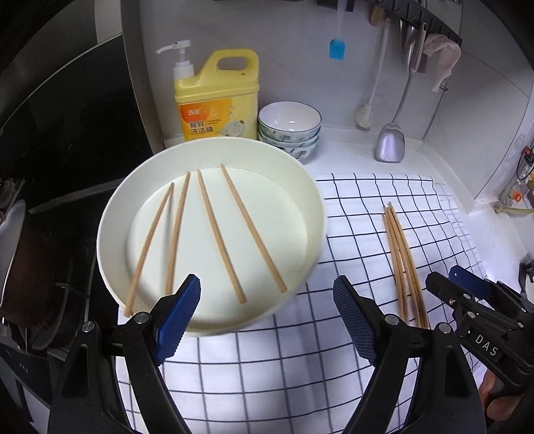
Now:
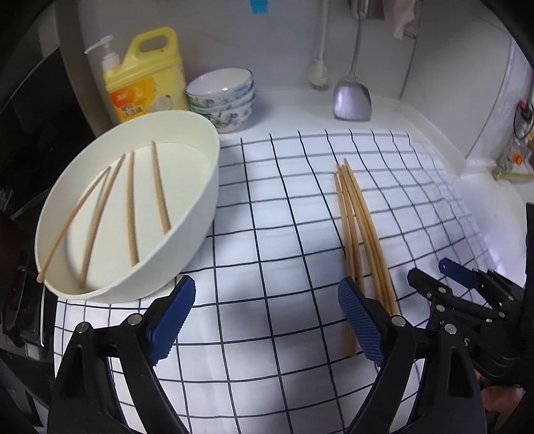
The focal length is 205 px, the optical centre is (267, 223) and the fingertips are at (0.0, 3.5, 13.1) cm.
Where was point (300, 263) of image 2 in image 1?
[367, 288]
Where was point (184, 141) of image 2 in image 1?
[259, 171]
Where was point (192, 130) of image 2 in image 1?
[276, 164]
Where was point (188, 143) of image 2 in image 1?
[264, 174]
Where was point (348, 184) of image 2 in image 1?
[393, 224]
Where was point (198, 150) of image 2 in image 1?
[276, 183]
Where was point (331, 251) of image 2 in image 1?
[386, 278]
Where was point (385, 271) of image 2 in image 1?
[420, 292]
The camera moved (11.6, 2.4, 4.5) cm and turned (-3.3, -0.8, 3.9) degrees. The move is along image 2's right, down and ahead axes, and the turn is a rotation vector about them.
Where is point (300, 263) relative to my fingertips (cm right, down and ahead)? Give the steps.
Same point in image 1: (367, 288)
Lens distortion: too large to triangulate
Estimated depth ≈ 21.1 cm
Right of the camera = (x - centre x) × depth / focal length = (300 - 267) × 21.1 / 205 = 3.4 cm
Down from the camera = (y - centre y) × depth / focal length = (263 - 223) × 21.1 / 205 = 4.1 cm
Offset = (right, down, depth) - fingertips = (3.4, 4.1, 21.1) - (0.0, 3.5, 13.1) = (3.4, 0.6, 8.0) cm
Would the fingertips close on that exact spot? no
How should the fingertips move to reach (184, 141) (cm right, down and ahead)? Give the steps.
Same point in image 1: (259, 171)
Lens distortion: too large to triangulate
Estimated depth ≈ 28.5 cm
Right of the camera ≈ -13.1 cm
Down from the camera ≈ -12.9 cm
Offset = (right, down, depth) - fingertips = (-13.1, -12.9, 28.5) - (0.0, 3.5, 13.1) = (-13.1, -16.4, 15.4) cm
Would the fingertips close on that exact spot? no
